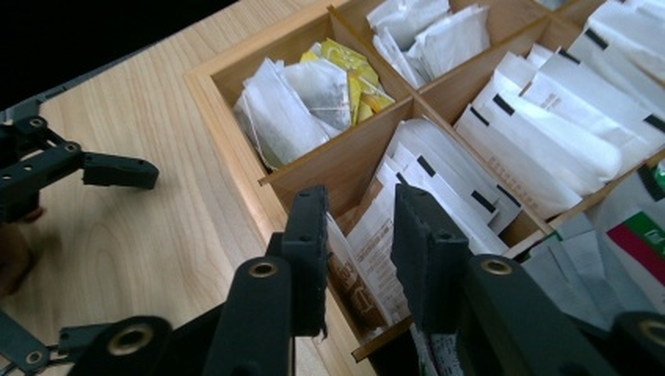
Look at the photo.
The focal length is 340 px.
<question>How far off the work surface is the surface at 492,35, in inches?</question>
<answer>Roughly 2.0 inches.</answer>
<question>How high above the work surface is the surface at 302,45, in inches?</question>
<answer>Roughly 2.6 inches.</answer>
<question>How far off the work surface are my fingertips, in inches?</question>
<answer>Roughly 3.2 inches.</answer>
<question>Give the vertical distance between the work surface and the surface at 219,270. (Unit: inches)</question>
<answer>Roughly 0.0 inches.</answer>
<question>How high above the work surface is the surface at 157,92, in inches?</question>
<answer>Roughly 0.0 inches.</answer>
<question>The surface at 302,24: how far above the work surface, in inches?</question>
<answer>Roughly 2.9 inches.</answer>
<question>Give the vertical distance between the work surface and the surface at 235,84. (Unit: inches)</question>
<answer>Roughly 2.6 inches.</answer>
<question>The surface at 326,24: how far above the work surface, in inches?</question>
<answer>Roughly 2.7 inches.</answer>
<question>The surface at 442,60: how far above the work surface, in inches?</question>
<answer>Roughly 2.2 inches.</answer>
